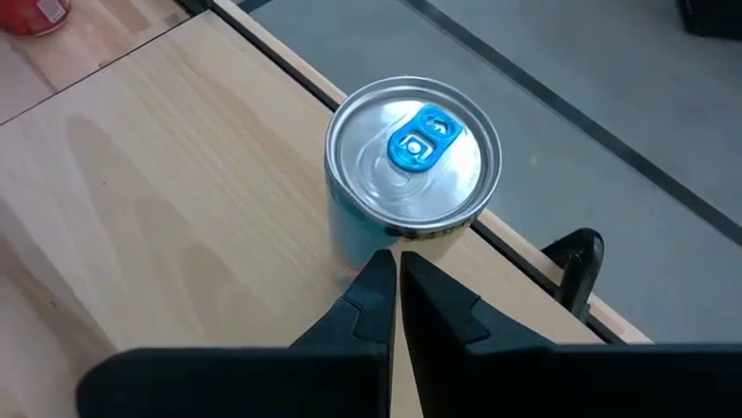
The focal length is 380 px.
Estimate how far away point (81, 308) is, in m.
0.213
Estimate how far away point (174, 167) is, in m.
0.250
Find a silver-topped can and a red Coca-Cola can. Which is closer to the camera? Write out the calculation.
Silver-topped can: pixel (413, 158), depth: about 10.6 cm
Red Coca-Cola can: pixel (31, 17), depth: about 32.6 cm
Depths: 10.6 < 32.6
Closer to the camera: silver-topped can
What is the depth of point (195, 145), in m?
0.258
